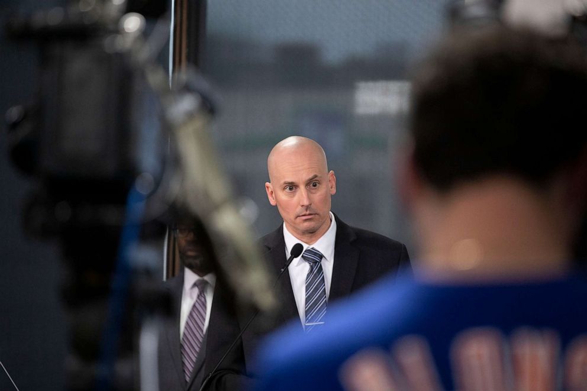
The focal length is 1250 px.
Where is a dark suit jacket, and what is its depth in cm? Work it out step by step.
Pixel: (346, 277)
Edge pixels: (215, 376), (389, 238)
Span in the image = sqrt((389 - 215)^2 + (376 - 238)^2) = 222 px
Real span ≈ 53.5 cm
Depth = focal length * real span / span in the image = 1250 * 53.5 / 222 = 301.2 cm
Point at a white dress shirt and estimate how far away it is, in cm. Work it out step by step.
Pixel: (303, 266)
Edge pixels: (302, 324), (331, 212)
Span in the image = sqrt((331 - 302)^2 + (324 - 212)^2) = 116 px
Real span ≈ 27.8 cm
Depth = focal length * real span / span in the image = 1250 * 27.8 / 116 = 299.6 cm
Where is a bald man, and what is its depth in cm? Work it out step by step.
Pixel: (321, 246)
Edge pixels: (248, 386), (323, 150)
Span in the image = sqrt((323 - 248)^2 + (386 - 150)^2) = 248 px
Real span ≈ 60.2 cm
Depth = focal length * real span / span in the image = 1250 * 60.2 / 248 = 303.4 cm
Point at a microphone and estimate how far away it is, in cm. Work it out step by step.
Pixel: (292, 256)
Edge pixels: (200, 390), (301, 244)
Span in the image = sqrt((301 - 200)^2 + (390 - 244)^2) = 178 px
Real span ≈ 37.8 cm
Depth = focal length * real span / span in the image = 1250 * 37.8 / 178 = 265.4 cm
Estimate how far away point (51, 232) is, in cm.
188.4
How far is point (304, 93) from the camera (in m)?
3.443
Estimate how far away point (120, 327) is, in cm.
189.6
